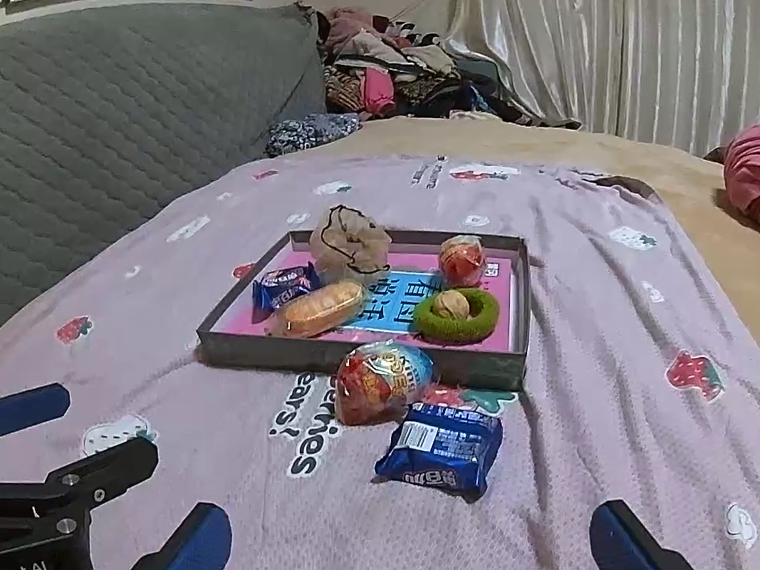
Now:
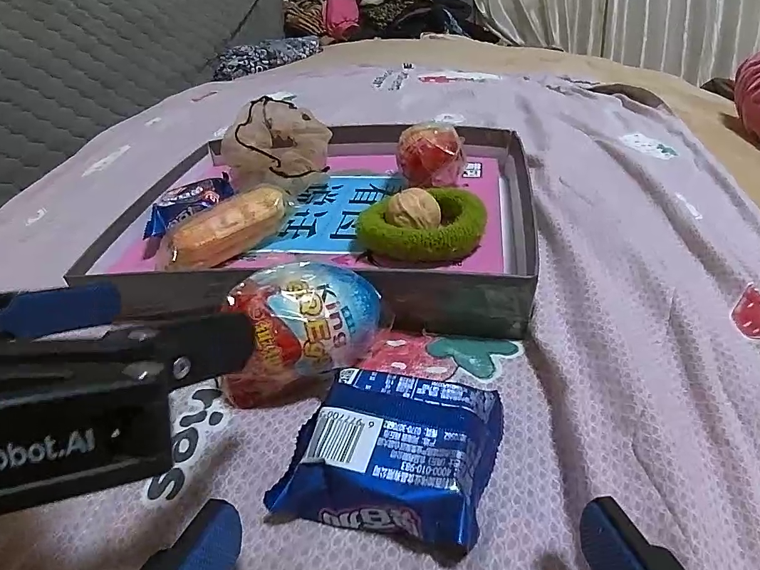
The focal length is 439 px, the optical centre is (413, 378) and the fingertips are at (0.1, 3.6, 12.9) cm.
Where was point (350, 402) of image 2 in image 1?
[420, 419]
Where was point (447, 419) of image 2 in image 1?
[471, 429]
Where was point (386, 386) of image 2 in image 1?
[438, 412]
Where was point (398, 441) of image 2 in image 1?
[446, 438]
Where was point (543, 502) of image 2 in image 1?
[522, 474]
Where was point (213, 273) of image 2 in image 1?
[318, 342]
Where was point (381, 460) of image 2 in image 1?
[437, 446]
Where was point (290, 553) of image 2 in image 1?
[386, 496]
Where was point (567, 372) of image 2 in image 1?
[542, 409]
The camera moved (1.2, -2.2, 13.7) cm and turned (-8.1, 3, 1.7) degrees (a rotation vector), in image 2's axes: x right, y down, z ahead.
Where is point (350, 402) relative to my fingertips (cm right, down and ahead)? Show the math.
In image 1: (420, 419)
Lens distortion: small
With the camera's turn undone = (420, 419) rotated by (8.1, -3, -1.7) degrees = (397, 357)
Disparity in x = 397 − 350 = 47 px
Pixels from centre = 397 − 413 = -16 px
Depth = (focal length × move right − pixels from centre × move ahead) / disparity = (439 × 1.2 − (-16) × 13.7) / 47 = (526.8 − (-219.2)) / 47 = 746 / 47 = 15.9 cm
Right of the camera = (x − centre x) × depth / focal length = (350 − 413) × 15.9 / 439 = -2.3 cm
Down from the camera = (y − centre y) × depth / focal length = (402 − 378) × 15.9 / 439 = 0.9 cm
Offset = (right, down, depth) − fingertips = (-2.3, 0.9, 15.9) − (0.1, 3.6, 12.9) = (-2.4, -2.7, 3.0) cm
Between the fingers? no
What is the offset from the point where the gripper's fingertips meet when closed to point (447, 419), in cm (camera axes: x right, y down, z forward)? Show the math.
In image 1: (471, 429)
Lens distortion: small
With the camera's turn undone = (471, 429) rotated by (8.1, -3, -1.7) degrees = (448, 365)
Disparity in y = 365 − 419 = -54 px
Pixels from centre = 365 − 378 = -13 px
Depth = (focal length × move down − pixels from centre × move ahead) / disparity = (439 × (-2.2) − (-13) × 13.7) / (-54) = (-965.8 − (-178.1)) / (-54) = -787.7 / (-54) = 14.6 cm
Right of the camera = (x − centre x) × depth / focal length = (447 − 413) × 14.6 / 439 = 1.1 cm
Down from the camera = (y − centre y) × depth / focal length = (419 − 378) × 14.6 / 439 = 1.4 cm
Offset = (right, down, depth) − fingertips = (1.1, 1.4, 14.6) − (0.1, 3.6, 12.9) = (1.0, -2.2, 1.7) cm
Between the fingers? no
